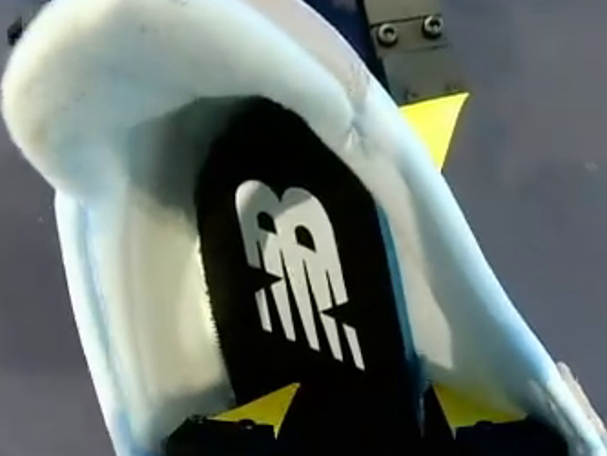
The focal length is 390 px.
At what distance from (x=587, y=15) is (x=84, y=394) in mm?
324

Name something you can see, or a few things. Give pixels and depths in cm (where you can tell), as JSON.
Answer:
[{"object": "shoe", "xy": [124, 126]}, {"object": "black insole", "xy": [296, 265], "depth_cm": 10.8}]

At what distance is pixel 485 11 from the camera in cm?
14.0

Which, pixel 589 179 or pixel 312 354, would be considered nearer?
pixel 312 354

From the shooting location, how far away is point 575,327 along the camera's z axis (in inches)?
5.36

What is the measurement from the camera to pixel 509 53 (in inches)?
5.49

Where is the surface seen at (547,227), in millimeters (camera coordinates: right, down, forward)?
(102, -1, 138)

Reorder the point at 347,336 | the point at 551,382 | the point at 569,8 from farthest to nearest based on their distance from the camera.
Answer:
the point at 569,8, the point at 347,336, the point at 551,382

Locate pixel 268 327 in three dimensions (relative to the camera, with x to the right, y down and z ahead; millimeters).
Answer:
(-11, 30, 113)

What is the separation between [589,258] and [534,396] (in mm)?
100

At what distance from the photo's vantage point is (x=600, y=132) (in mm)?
134

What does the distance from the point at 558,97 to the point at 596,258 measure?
76 mm

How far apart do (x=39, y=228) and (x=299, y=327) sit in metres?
0.152

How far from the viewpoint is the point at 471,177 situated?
0.142 metres

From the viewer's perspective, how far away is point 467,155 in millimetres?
142

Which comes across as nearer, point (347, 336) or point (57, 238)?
point (347, 336)

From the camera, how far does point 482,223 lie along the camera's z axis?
14.2 centimetres

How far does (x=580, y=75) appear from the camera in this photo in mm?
135
